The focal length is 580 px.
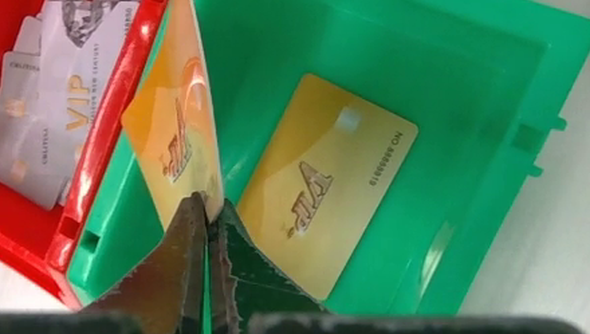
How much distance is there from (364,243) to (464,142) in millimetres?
58

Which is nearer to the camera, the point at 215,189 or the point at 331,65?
the point at 215,189

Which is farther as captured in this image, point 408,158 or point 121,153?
point 408,158

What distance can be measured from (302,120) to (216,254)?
155 mm

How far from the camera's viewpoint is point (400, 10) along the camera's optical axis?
0.196 meters

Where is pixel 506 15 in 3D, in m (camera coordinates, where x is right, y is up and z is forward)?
(0.056, 0.041, 0.164)

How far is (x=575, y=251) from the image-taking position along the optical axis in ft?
0.791

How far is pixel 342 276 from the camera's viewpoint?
256 mm

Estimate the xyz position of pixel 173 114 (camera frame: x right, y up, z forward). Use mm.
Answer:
(-30, 13, 140)

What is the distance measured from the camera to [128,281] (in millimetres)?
89

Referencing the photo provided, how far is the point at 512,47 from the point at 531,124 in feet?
0.078

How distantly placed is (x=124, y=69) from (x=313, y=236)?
111 mm

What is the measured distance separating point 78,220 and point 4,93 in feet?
0.395

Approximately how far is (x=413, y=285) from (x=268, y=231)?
6.4cm

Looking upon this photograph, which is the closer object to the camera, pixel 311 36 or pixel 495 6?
pixel 495 6

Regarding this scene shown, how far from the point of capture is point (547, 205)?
24.2 centimetres

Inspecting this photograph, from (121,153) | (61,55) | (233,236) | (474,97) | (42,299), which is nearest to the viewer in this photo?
(233,236)

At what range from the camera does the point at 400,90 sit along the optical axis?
246 mm

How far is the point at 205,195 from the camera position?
12.8 centimetres

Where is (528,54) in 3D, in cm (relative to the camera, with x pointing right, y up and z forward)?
(6.4, 3.1, 16.8)

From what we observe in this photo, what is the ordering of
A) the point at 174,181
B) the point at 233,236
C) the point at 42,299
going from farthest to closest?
the point at 42,299 > the point at 174,181 > the point at 233,236

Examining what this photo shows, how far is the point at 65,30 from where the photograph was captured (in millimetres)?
264

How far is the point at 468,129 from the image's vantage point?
0.240 meters
